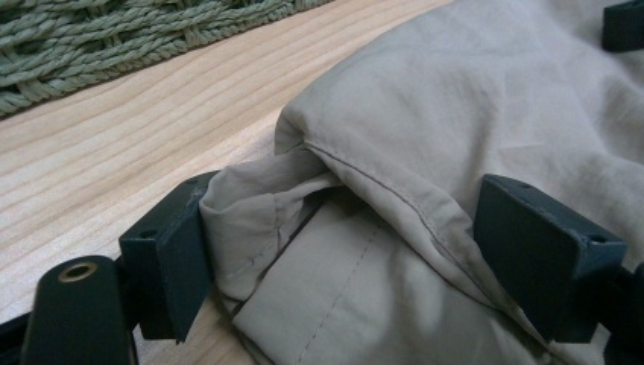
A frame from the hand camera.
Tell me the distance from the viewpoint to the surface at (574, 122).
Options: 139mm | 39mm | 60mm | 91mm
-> 139mm
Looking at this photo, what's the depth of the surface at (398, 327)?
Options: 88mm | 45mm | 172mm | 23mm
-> 88mm
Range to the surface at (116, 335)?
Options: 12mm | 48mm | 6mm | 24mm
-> 48mm
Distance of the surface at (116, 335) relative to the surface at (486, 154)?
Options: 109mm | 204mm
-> 109mm
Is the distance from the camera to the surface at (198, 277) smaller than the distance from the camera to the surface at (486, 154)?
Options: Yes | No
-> Yes
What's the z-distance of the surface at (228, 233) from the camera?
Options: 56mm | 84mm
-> 84mm
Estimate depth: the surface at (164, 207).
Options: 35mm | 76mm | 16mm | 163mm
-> 76mm
